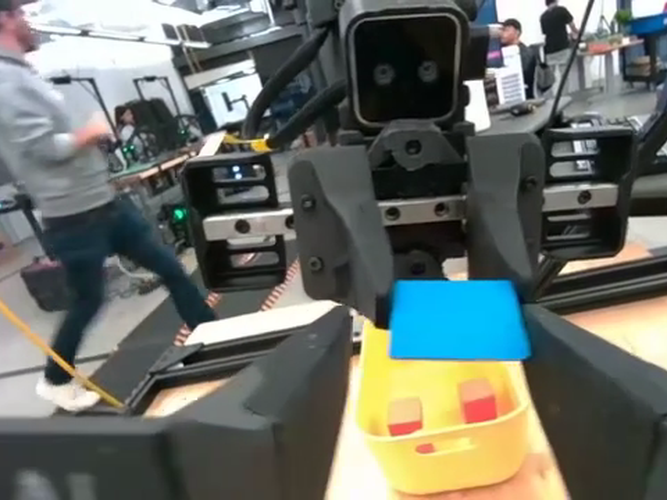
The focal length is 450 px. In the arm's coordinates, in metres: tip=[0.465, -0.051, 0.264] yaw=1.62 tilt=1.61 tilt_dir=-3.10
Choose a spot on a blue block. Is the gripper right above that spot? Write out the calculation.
Blue block: at (456, 321)
Going straight down, the gripper lands at: (431, 332)
Error right in the picture ~ 0.006 m
Error up in the picture ~ -0.008 m (measured parallel to the ground, though from here the point appears above the landing spot)
Picture right, in the arm's axes = (cos(yaw), sin(yaw)) = (cos(1.62), sin(1.62)) = (-0.049, 0.999)
Picture up, in the arm's axes = (-sin(yaw), cos(yaw)) = (-0.999, -0.049)
Move = error right * picture right + error up * picture up = 0.006 * (-0.049, 0.999) + (-0.008) * (-0.999, -0.049) = (0.008, 0.006) m
Goal = tip + move = (0.465, -0.051) + (0.008, 0.006) = (0.473, -0.045) m
Length of the move = sqrt(0.008**2 + 0.006**2) = 0.010 m
Lined up (within 0.02 m)? 0.010 < 0.02, so yes
